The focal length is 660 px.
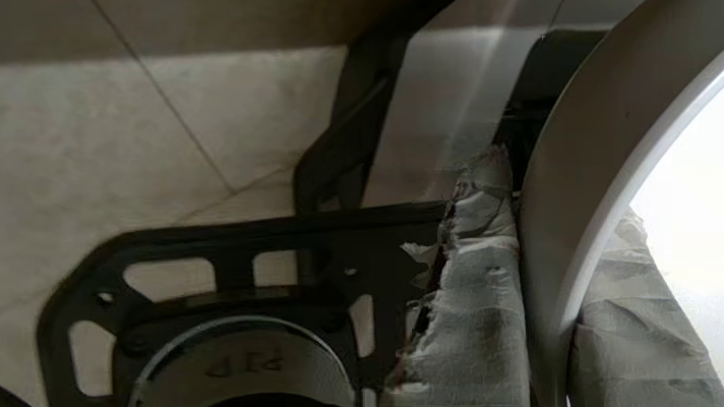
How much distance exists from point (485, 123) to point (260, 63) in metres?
0.295

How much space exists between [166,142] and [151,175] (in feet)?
0.133

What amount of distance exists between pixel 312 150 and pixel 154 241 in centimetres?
24.0

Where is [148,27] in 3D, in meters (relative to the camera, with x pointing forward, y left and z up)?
(0.673, 0.197, 0.166)

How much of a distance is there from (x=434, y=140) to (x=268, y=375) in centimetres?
29.6

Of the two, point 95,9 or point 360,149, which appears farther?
point 95,9

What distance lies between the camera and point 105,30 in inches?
26.33

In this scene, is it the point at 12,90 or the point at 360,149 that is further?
the point at 12,90

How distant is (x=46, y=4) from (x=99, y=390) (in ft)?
1.524

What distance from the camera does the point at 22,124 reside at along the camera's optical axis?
27.51 inches

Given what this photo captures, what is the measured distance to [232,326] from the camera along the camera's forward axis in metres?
0.285

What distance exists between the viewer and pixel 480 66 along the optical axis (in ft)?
1.554

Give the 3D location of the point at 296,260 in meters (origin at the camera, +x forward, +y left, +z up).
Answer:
(0.311, 0.028, -0.026)

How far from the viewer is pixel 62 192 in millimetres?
737

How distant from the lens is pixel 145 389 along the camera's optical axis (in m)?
0.258

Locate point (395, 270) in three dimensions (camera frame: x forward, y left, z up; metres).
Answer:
(0.317, -0.017, -0.032)

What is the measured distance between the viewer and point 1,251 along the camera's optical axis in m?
0.756

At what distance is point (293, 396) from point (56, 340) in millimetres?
119

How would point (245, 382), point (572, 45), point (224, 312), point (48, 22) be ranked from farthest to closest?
point (48, 22)
point (572, 45)
point (224, 312)
point (245, 382)

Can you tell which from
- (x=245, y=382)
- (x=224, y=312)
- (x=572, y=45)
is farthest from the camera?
(x=572, y=45)

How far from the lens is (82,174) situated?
73.1 centimetres

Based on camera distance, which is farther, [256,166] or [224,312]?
[256,166]

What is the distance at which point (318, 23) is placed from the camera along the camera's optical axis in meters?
0.691
